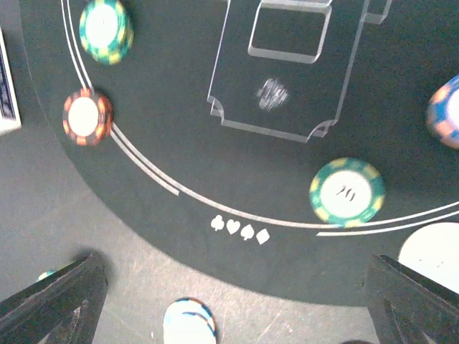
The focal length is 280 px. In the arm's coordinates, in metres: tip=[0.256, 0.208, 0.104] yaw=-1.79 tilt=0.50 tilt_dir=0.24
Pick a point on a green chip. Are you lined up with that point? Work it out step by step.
Green chip: at (346, 191)
Going straight down, the gripper lands at: (268, 221)
Error right in the picture ≈ 0.046 m
Error up in the picture ≈ 0.022 m
Picture right, in the arm's axes = (cos(yaw), sin(yaw)) = (cos(-1.79), sin(-1.79)) = (-0.217, -0.976)
Picture up, in the arm's axes = (-sin(yaw), cos(yaw)) = (0.976, -0.217)
Move = error right × picture right + error up × picture up = 0.046 × (-0.217, -0.976) + 0.022 × (0.976, -0.217) = (0.011, -0.050) m
Target = tip + move = (0.256, 0.208) + (0.011, -0.050) = (0.267, 0.158) m
Distance to move = √(0.011² + (-0.050)²) = 0.051 m
Lined up (within 0.02 m)? 0.051 ≥ 0.02, so no
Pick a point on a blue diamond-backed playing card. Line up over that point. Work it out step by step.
Blue diamond-backed playing card: at (10, 120)
Going straight down, the gripper lands at: (268, 221)
Error right in the picture ≈ -0.217 m
Error up in the picture ≈ 0.079 m
Picture right, in the arm's axes = (cos(yaw), sin(yaw)) = (cos(-1.79), sin(-1.79)) = (-0.217, -0.976)
Picture up, in the arm's axes = (-sin(yaw), cos(yaw)) = (0.976, -0.217)
Move = error right × picture right + error up × picture up = -0.217 × (-0.217, -0.976) + 0.079 × (0.976, -0.217) = (0.124, 0.195) m
Target = tip + move = (0.256, 0.208) + (0.124, 0.195) = (0.380, 0.403) m
Distance to move = √(0.124² + 0.195²) = 0.231 m
Lined up to begin with (within 0.02 m)? 0.231 ≥ 0.02, so no
